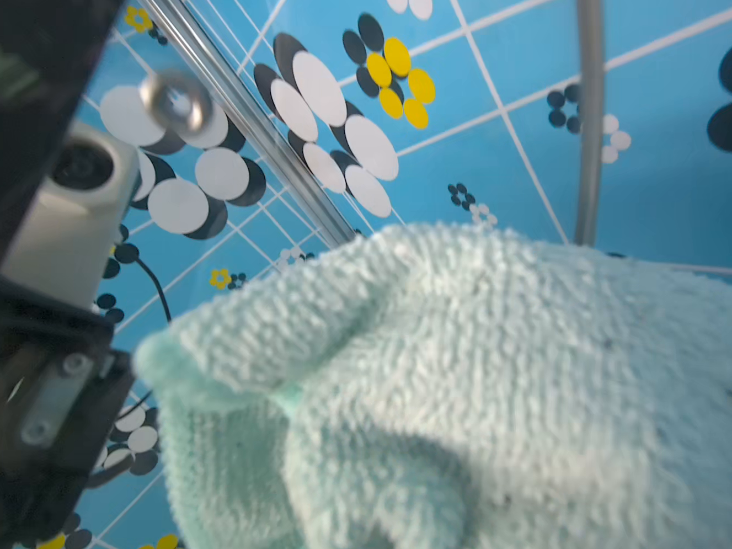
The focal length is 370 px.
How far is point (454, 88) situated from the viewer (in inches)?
12.78

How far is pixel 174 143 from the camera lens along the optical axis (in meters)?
0.611

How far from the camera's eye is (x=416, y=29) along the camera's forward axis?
1.032 feet

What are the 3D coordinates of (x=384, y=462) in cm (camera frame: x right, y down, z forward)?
(0.4, 2.9, 6.2)

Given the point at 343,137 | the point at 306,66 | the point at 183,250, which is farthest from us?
the point at 183,250

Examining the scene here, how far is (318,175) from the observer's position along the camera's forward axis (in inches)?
24.65

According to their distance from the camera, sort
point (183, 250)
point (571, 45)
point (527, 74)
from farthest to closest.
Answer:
point (183, 250)
point (527, 74)
point (571, 45)

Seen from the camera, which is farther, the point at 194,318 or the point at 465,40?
the point at 465,40

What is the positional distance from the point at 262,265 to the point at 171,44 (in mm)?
342

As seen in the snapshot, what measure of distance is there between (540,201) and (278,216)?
48.7 centimetres

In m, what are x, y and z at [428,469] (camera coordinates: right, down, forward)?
(0.011, 0.030, 0.061)

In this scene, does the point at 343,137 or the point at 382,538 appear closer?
the point at 382,538

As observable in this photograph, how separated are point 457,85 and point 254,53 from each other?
32.7 centimetres

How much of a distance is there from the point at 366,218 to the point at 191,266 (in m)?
0.294

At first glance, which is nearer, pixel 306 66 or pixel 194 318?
pixel 194 318

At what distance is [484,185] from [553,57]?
0.141 meters

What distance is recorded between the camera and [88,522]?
1.957ft

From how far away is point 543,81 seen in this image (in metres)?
0.263

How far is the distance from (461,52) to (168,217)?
0.510 metres

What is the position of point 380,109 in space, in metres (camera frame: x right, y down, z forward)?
(0.019, -0.174, 0.412)

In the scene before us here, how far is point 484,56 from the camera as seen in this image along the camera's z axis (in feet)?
0.933

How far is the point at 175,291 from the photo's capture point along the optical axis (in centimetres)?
63.5

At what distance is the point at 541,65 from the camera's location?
10.09 inches
